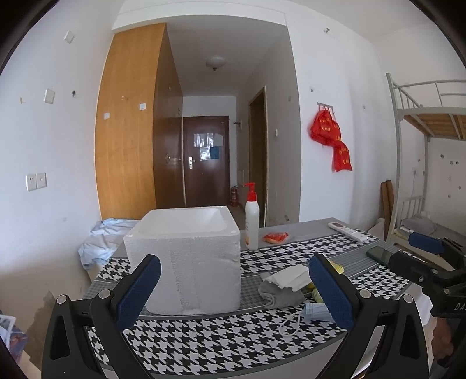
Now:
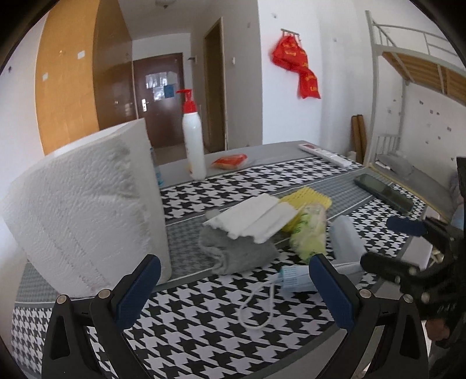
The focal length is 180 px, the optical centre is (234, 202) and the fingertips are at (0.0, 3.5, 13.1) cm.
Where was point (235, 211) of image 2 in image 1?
[282, 273]
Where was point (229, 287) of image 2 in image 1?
[274, 315]
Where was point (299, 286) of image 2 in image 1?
[314, 313]
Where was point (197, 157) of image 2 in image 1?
[254, 234]
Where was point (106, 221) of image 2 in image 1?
[221, 271]
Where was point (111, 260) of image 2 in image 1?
[212, 292]
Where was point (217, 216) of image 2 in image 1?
[272, 275]
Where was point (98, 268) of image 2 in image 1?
[198, 296]
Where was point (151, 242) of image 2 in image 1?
[238, 285]
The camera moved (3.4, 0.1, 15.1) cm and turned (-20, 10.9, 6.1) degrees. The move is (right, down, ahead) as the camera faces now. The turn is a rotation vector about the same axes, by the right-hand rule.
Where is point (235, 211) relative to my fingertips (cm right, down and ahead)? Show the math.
Same point in image 1: (282, 273)
Lens distortion: too large to triangulate
Estimated depth ~ 20.5 cm
Right of the camera = (x - centre x) * depth / focal length = (235 - 234) * 20.5 / 180 = 0.1 cm
Down from the camera = (y - centre y) * depth / focal length = (211 - 202) * 20.5 / 180 = 1.0 cm
Offset = (right, down, depth) - fingertips = (0.1, 1.0, 20.5) - (0.0, 3.5, 13.1) = (0.1, -2.5, 7.4) cm
Is that point where the fingertips would close? no
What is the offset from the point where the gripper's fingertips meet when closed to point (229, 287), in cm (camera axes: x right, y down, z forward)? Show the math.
Same point in image 1: (274, 315)
Lens distortion: too large to triangulate
Estimated depth ~ 17.1 cm
Right of the camera ~ -0.5 cm
Down from the camera ~ 8.7 cm
Offset = (right, down, depth) - fingertips = (-0.5, 8.7, 17.1) - (0.0, 3.5, 13.1) = (-0.5, 5.2, 4.0) cm
Is that point where the fingertips would close? no
